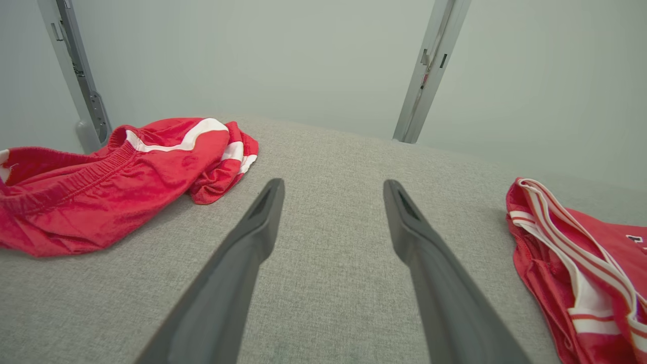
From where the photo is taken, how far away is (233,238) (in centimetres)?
7.5

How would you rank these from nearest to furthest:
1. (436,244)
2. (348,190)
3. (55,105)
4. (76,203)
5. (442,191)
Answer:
(436,244)
(76,203)
(348,190)
(442,191)
(55,105)

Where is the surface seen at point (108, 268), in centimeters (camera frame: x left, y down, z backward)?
(16.6, 7.2, -18.3)

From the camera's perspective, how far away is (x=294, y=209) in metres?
0.256

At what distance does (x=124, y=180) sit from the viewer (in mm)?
222

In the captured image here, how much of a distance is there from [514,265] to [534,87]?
0.657 meters

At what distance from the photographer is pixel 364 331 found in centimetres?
17.2

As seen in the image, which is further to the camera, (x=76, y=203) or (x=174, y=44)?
(x=174, y=44)

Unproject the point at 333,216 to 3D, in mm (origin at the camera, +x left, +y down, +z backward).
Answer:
(-11, 43, -254)

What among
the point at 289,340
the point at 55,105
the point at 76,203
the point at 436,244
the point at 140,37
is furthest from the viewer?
the point at 140,37

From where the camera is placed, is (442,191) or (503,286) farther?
(442,191)

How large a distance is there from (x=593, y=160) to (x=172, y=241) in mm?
1125

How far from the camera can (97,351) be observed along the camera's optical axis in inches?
5.66

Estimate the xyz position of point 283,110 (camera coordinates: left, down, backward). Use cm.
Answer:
(12.2, -19.6, -75.7)

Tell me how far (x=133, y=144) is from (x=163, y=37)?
592 millimetres

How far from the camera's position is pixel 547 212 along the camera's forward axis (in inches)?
8.93

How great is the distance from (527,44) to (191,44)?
2.907ft

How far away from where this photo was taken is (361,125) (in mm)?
758

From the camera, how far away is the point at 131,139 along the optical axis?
0.264 m

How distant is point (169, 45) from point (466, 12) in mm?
789

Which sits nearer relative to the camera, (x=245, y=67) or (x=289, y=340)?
(x=289, y=340)

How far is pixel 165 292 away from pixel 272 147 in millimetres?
223

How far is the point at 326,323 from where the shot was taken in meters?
0.174
